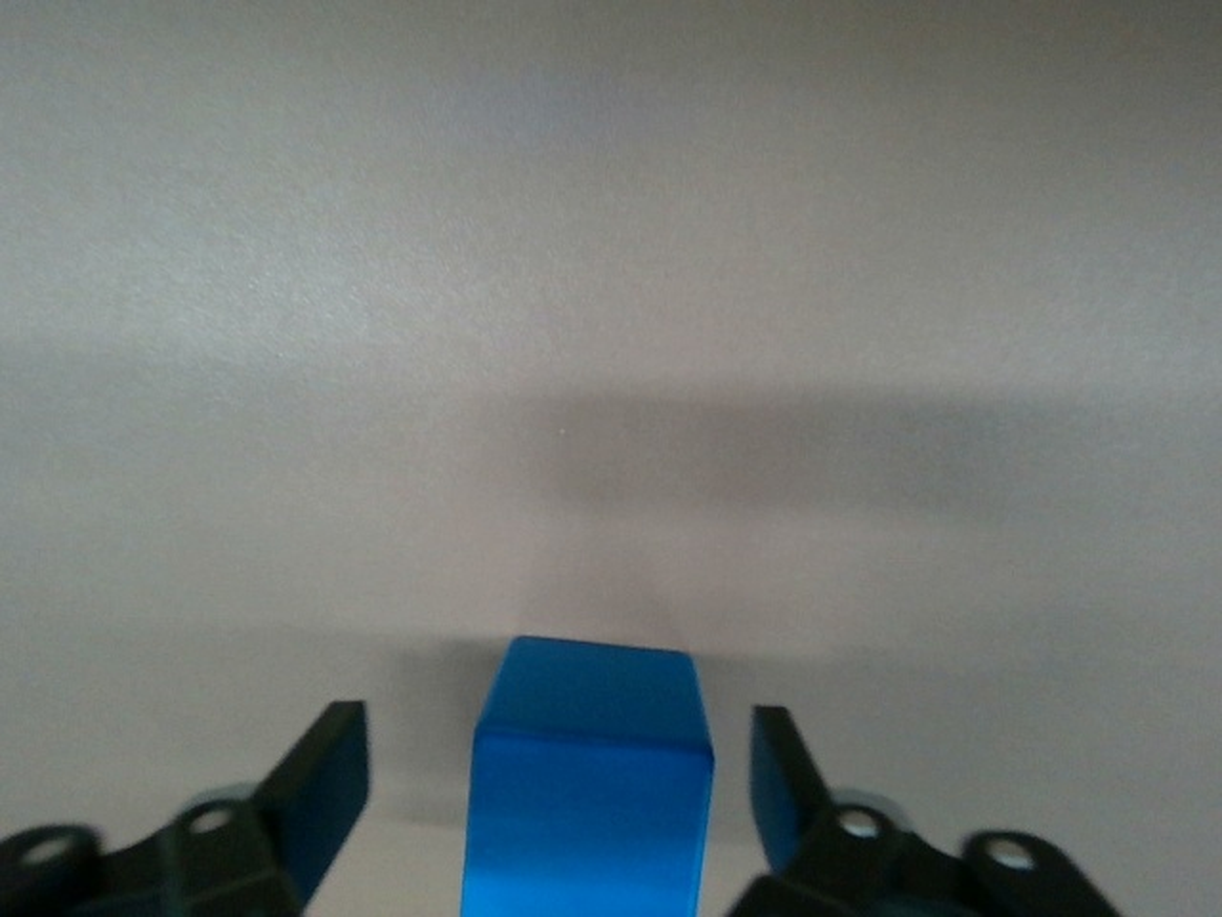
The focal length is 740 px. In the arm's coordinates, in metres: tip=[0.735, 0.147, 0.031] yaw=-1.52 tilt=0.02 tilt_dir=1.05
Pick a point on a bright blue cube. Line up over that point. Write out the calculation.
Bright blue cube: pixel (589, 782)
Going straight down, the gripper lands at: (567, 730)
Gap right in the picture ≈ 0.005 m
Gap up in the picture ≈ -0.006 m
Picture right, in the arm's axes = (cos(yaw), sin(yaw)) = (cos(-1.52), sin(-1.52)) = (0.051, -0.999)
Picture up, in the arm's axes = (-sin(yaw), cos(yaw)) = (0.999, 0.051)
Move = gap right × picture right + gap up × picture up = 0.005 × (0.051, -0.999) + (-0.006) × (0.999, 0.051) = (-0.006, -0.005) m
Goal = tip + move = (0.735, 0.147) + (-0.006, -0.005) = (0.729, 0.142) m
Length of the move = √((-0.006)² + (-0.005)²) = 0.008 m
Lined up to begin with (within 0.02 m)? 0.008 < 0.02, so yes
